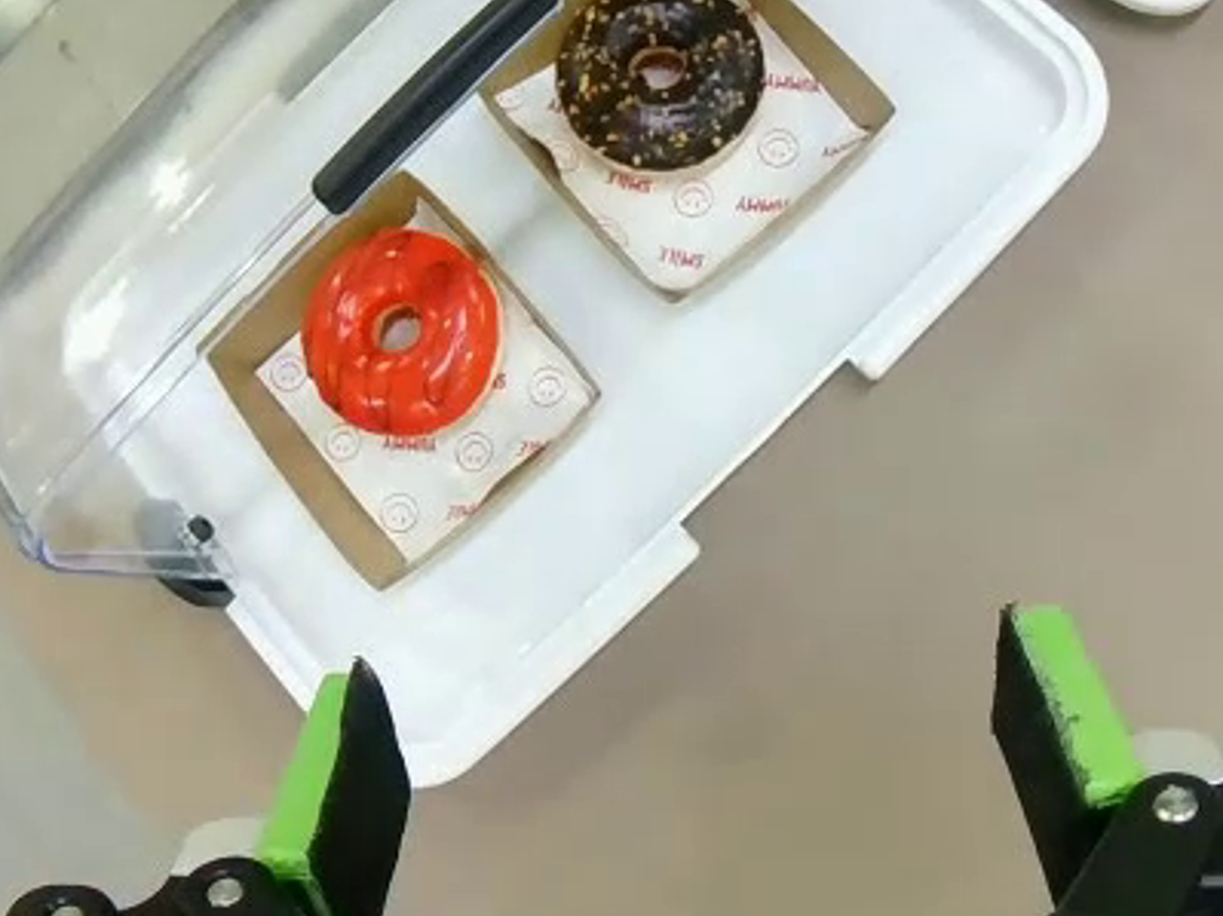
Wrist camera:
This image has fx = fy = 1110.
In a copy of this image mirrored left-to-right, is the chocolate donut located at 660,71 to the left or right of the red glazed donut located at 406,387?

left

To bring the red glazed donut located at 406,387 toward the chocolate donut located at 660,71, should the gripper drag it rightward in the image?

yes

